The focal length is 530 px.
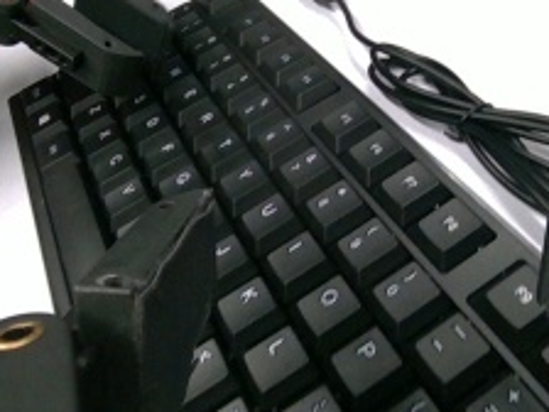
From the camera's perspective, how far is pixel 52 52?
0.203m

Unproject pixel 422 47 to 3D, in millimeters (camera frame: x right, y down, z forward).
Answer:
(67, -71, 232)

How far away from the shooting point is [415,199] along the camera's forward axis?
155 mm

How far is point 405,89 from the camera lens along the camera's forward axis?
203mm

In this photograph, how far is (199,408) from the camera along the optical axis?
0.458 ft

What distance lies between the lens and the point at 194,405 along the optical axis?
0.140 metres

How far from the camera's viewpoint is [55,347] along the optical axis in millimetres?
64

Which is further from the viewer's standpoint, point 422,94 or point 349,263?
point 422,94

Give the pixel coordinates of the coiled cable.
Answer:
(491, 121)

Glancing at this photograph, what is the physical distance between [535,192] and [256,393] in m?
0.104

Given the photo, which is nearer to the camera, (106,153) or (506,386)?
(506,386)

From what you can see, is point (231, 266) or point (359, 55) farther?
point (359, 55)

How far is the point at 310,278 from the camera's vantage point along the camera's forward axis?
6.04 inches

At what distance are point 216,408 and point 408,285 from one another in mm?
58

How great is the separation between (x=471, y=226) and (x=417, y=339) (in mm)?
36

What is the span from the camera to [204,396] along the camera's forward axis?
0.141 meters

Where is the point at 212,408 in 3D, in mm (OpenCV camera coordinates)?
(-15, 51, 139)

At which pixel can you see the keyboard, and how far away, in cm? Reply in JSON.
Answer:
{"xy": [297, 194], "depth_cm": 17.3}

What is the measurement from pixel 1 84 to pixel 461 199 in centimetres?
26.1
